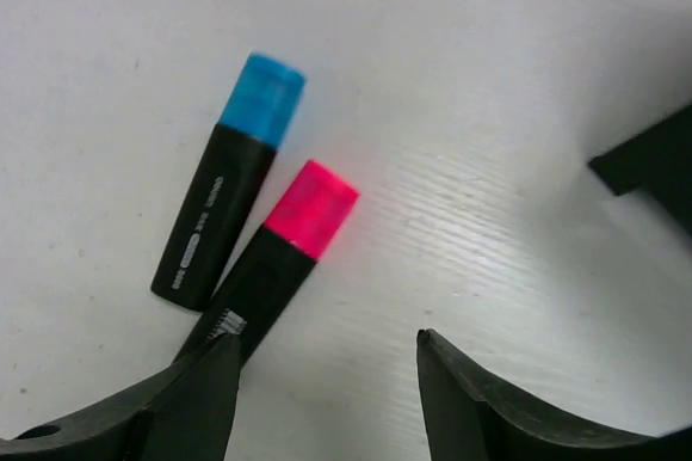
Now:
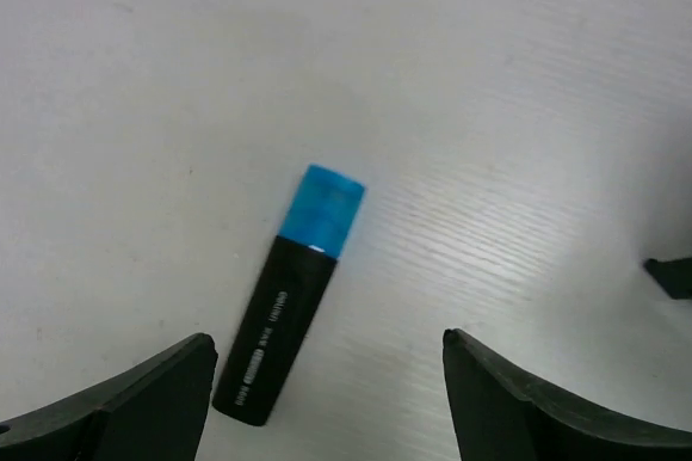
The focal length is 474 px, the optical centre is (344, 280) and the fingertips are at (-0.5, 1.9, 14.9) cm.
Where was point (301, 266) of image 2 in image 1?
[240, 153]
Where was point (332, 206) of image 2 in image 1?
[271, 93]
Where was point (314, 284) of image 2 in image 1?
[252, 171]
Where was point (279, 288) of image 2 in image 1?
[217, 174]
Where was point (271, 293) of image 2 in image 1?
[209, 181]
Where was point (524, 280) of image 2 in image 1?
[468, 177]
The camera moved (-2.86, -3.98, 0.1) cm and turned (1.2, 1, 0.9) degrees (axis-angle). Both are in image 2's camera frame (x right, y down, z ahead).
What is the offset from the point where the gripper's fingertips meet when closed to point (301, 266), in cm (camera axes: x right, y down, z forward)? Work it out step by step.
In image 1: (240, 153)
Lens distortion: small
With the camera's turn undone = (240, 153) rotated by (-1.2, -1, -0.9) degrees = (230, 165)
Parallax in y = 165 − 266 = -101 px
Pixels from centre = 165 − 280 = -115 px
Depth = (focal length × move down − pixels from centre × move ahead) ÷ parallax = (474 × (-3.98) − (-115) × 0.1) ÷ (-101) = (-1886.52 − (-11.5)) ÷ (-101) = -1875.02 ÷ (-101) = 18.6 cm
Right of the camera = (x − centre x) × depth ÷ focal length = (301 − 344) × 18.6 ÷ 474 = -1.7 cm
Down from the camera = (y − centre y) × depth ÷ focal length = (266 − 280) × 18.6 ÷ 474 = -0.5 cm
Offset = (right, down, depth) − fingertips = (-1.7, -0.5, 18.6) − (-0.5, 1.9, 14.9) = (-1.2, -2.4, 3.7) cm
If I closed now, would that point be between the fingertips? no
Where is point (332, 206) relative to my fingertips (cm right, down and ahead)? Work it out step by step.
In image 1: (271, 93)
Lens distortion: small
With the camera's turn undone = (271, 93) rotated by (-1.2, -1, -0.9) degrees = (260, 105)
Parallax in y = 105 − 206 = -101 px
Pixels from centre = 105 − 280 = -175 px
Depth = (focal length × move down − pixels from centre × move ahead) ÷ parallax = (474 × (-3.98) − (-175) × 0.1) ÷ (-101) = (-1886.52 − (-17.5)) ÷ (-101) = -1869.02 ÷ (-101) = 18.5 cm
Right of the camera = (x − centre x) × depth ÷ focal length = (332 − 344) × 18.5 ÷ 474 = -0.5 cm
Down from the camera = (y − centre y) × depth ÷ focal length = (206 − 280) × 18.5 ÷ 474 = -2.9 cm
Offset = (right, down, depth) − fingertips = (-0.5, -2.9, 18.5) − (-0.5, 1.9, 14.9) = (0.0, -4.8, 3.6) cm
If I closed now, would that point be between the fingertips? no
